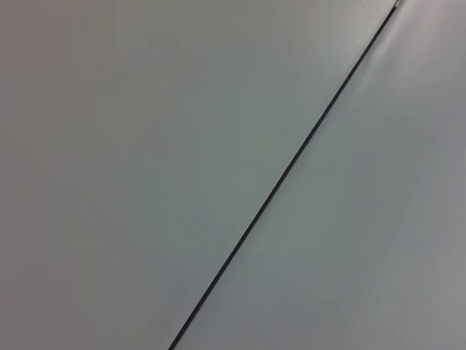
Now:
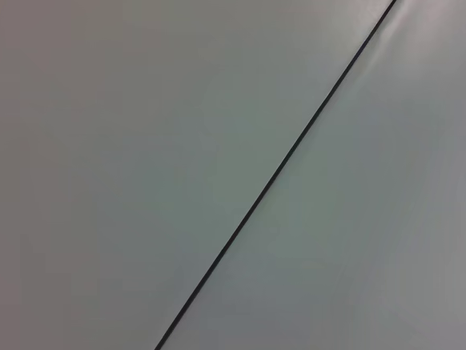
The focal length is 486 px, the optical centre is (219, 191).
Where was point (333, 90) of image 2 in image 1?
[335, 98]
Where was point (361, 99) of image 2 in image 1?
[363, 106]
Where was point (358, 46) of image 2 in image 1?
[359, 53]
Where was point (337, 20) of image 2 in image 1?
[338, 29]
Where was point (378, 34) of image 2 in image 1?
[378, 42]
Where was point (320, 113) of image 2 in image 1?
[323, 120]
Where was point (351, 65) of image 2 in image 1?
[352, 72]
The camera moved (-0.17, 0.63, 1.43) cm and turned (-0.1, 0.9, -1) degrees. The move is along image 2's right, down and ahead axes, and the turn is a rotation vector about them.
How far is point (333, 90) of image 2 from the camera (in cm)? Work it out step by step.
In image 1: (335, 98)
Lens distortion: small
Without the rotation = (335, 98) rotated by (0.1, -0.9, 1) degrees = (329, 99)
Disparity in y = 99 − 90 = 9 px, too small to triangulate
Depth by eye ≈ 49.7 cm
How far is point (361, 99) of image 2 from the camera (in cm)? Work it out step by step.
In image 1: (363, 106)
Lens distortion: small
Without the rotation = (363, 106) rotated by (0.1, -0.9, 1) degrees = (356, 108)
Disparity in y = 108 − 99 = 9 px, too small to triangulate
Depth by eye ≈ 50.7 cm
